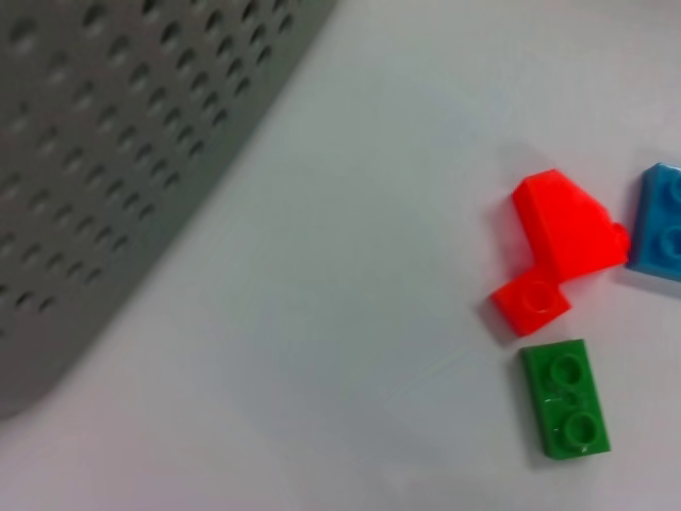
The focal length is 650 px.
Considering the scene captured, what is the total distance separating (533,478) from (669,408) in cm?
4.4

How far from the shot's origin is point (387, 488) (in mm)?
185

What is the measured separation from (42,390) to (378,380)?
0.094m

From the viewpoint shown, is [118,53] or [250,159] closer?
[118,53]

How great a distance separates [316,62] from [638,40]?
0.335 feet

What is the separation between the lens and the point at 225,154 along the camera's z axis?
0.186 metres

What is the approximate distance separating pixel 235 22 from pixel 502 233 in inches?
3.95

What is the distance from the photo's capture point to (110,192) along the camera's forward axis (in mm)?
142

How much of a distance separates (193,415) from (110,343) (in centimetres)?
3.3

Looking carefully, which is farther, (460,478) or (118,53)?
(460,478)

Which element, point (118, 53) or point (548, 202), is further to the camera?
point (548, 202)

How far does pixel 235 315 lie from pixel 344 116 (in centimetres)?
7.1

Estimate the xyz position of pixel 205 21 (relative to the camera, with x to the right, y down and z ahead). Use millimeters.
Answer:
(-26, -49, 135)

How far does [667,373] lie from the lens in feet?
0.618

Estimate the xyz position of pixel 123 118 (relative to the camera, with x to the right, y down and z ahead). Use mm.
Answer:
(-41, -28, 129)

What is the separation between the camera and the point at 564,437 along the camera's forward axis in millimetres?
177

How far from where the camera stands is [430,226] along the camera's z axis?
0.199 m

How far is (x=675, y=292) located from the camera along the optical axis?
7.58 inches

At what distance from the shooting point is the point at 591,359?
0.190m

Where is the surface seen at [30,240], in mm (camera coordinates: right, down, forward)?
(-59, -4, 127)

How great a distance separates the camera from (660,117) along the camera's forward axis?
0.663ft
